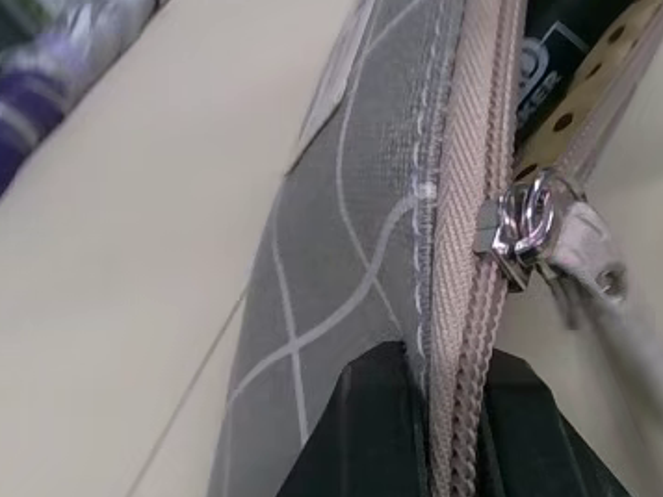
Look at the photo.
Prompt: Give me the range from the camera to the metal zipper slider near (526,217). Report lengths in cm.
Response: The metal zipper slider near (526,217) sits about 7.9 centimetres away.

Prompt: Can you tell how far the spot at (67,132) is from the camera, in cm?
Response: Approximately 49.1 centimetres.

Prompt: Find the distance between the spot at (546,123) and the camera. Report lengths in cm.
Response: 13.8 centimetres.

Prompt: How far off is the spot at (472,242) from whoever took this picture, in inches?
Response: Roughly 3.2 inches from the viewpoint.

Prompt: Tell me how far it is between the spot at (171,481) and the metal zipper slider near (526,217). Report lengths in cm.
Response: Roughly 15.8 centimetres.

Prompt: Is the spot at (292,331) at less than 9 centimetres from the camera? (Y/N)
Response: N

